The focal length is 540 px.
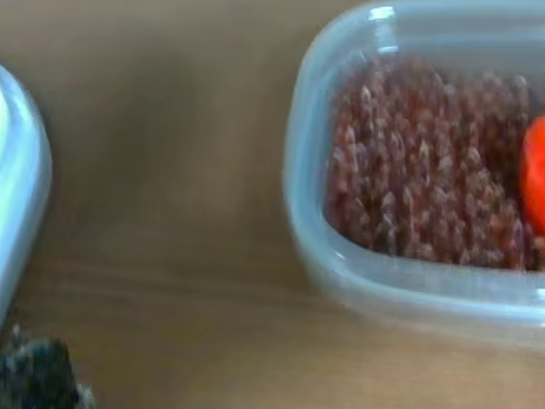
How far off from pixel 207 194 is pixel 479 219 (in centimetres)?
13.4

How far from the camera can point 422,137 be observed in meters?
0.20

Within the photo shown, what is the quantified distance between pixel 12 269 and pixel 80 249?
0.101ft

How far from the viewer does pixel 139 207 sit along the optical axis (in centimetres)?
27.7

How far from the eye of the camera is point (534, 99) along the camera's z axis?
0.21 m

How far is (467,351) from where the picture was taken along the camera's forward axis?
0.22 metres

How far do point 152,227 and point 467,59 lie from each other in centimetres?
16.5

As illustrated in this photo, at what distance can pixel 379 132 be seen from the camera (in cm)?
20.0

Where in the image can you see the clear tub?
[362, 252]

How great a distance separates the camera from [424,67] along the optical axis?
8.45 inches

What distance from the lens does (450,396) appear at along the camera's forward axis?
213 mm

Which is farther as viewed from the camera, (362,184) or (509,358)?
(509,358)

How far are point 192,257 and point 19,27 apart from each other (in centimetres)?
19.8

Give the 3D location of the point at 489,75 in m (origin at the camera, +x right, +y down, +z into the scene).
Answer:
(0.091, -0.054, 0.215)

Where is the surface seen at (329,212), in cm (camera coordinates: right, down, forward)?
(2.0, 0.3, 18.7)

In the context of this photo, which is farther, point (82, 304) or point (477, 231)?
point (82, 304)

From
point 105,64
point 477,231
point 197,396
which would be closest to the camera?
point 477,231

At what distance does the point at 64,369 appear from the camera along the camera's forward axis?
0.323ft
